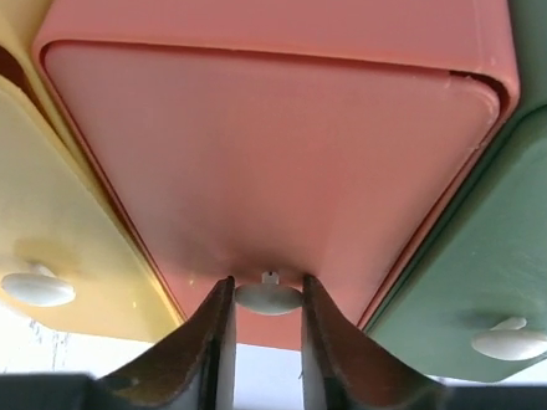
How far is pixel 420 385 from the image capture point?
0.071 m

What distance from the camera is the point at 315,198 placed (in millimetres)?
97

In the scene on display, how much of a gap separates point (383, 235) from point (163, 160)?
5.0 cm

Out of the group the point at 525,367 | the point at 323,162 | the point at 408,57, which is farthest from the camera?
the point at 525,367

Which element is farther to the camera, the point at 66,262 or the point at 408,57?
the point at 66,262

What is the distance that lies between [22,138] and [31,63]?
1.4cm

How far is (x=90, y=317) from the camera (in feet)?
0.618

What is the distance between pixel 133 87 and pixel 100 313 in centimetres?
12.9

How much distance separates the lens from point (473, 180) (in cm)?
8.5

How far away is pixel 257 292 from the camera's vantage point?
0.447 ft

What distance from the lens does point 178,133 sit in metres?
0.084

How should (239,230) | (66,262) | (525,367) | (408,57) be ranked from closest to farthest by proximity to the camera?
(408,57) → (239,230) → (66,262) → (525,367)

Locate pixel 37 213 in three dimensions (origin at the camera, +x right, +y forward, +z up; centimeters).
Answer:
(-5.3, 10.9, -0.2)

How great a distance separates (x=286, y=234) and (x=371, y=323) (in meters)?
0.067

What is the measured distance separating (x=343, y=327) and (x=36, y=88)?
0.072 metres

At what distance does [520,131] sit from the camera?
0.233ft

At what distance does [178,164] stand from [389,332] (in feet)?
0.343

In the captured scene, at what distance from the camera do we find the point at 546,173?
0.076m

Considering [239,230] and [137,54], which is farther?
[239,230]

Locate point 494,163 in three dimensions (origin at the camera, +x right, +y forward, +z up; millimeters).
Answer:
(35, 78, 7)

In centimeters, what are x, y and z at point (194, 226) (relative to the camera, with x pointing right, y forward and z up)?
(-1.9, 11.6, -0.5)

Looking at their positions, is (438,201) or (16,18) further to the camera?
(438,201)

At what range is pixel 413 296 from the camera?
0.130m
